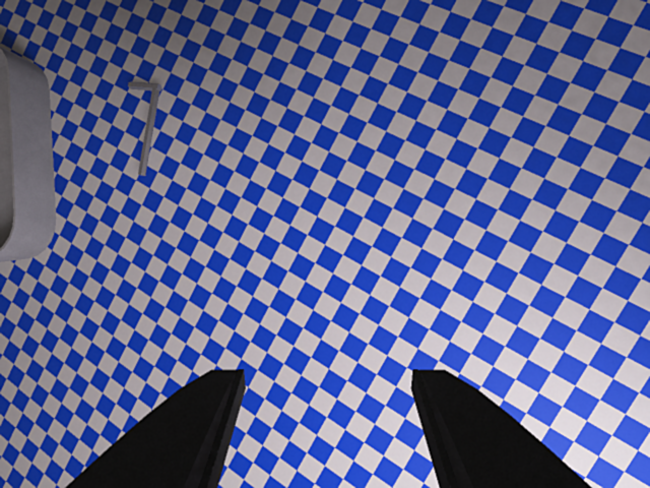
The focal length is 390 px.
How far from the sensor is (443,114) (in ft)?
0.896

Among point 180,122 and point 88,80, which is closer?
point 180,122

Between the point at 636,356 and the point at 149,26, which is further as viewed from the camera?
the point at 149,26

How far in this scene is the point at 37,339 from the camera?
349mm

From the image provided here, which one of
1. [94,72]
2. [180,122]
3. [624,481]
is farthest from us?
[94,72]

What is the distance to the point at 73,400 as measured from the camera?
0.337 meters

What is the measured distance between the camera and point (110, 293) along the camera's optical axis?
0.332m

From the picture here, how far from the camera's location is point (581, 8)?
25.5cm

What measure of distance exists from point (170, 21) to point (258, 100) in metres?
0.110

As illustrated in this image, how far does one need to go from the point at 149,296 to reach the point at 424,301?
0.220 meters

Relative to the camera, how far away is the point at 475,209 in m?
0.265

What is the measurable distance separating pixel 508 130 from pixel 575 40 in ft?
0.230

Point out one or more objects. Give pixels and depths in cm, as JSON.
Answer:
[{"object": "hex key", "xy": [149, 121], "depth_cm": 32.3}]

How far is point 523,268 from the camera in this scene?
0.843ft

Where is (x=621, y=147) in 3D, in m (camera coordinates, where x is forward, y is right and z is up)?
(0.246, 0.187, 0.061)

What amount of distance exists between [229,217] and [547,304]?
0.235m

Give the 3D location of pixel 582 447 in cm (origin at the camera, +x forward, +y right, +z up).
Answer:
(24.5, 16.2, -12.8)

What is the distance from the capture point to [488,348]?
0.854 feet
